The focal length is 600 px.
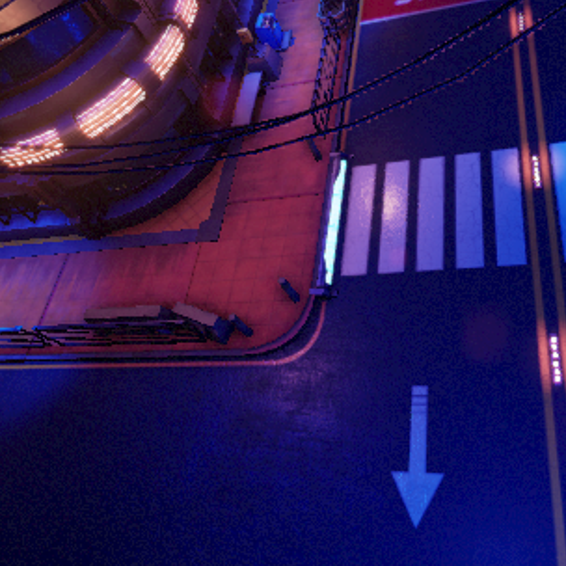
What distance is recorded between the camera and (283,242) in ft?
56.8

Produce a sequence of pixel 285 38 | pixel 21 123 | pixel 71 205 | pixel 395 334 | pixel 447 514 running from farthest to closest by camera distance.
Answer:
pixel 285 38 > pixel 71 205 > pixel 21 123 > pixel 395 334 > pixel 447 514

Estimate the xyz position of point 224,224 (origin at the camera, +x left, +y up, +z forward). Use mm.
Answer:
(1712, 1909, 18563)

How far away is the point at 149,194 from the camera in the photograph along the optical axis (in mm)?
19427

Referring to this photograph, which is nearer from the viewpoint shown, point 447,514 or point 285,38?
point 447,514

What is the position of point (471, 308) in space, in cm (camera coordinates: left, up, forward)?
(-467, -56, 1432)

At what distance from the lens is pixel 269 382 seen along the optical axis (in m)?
15.6

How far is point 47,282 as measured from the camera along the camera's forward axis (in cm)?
2034

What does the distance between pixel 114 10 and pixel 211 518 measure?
42.8 feet

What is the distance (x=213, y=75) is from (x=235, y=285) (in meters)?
8.29

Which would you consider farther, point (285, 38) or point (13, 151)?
point (285, 38)

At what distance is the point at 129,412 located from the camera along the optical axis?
55.4ft

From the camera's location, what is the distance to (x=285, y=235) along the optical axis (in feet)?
57.1

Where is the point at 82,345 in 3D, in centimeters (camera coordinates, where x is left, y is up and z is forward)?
(565, -165, 1833)

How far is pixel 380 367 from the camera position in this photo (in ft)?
47.8

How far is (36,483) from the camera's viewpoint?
669 inches

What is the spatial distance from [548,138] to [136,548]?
14.7 meters

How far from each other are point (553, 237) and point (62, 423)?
1399 cm

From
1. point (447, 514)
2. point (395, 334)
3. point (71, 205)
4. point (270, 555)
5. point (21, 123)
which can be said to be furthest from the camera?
point (71, 205)

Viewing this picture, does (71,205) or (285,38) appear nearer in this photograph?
(71,205)

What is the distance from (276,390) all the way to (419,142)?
832 cm

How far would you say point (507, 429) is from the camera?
12779 mm

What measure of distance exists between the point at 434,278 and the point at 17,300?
13457 millimetres
